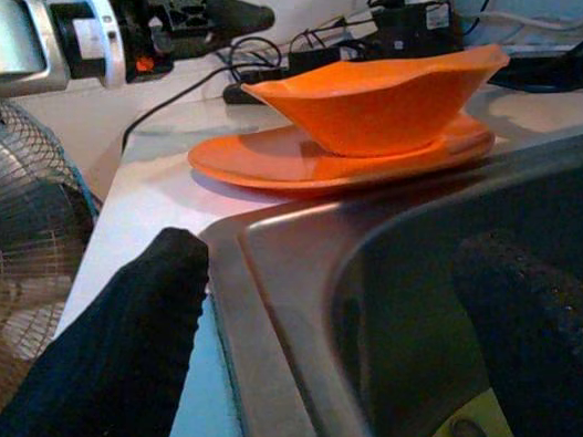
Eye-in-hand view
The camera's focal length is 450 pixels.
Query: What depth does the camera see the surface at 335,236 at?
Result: Roughly 23.3 centimetres
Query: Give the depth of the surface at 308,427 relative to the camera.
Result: Roughly 11.1 centimetres
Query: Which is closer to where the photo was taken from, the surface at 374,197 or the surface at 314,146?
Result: The surface at 374,197
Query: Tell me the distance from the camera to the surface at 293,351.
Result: Roughly 14.2 centimetres
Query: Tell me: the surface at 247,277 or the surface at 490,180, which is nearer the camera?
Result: The surface at 247,277
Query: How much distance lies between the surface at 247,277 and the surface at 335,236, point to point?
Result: Roughly 5.7 centimetres
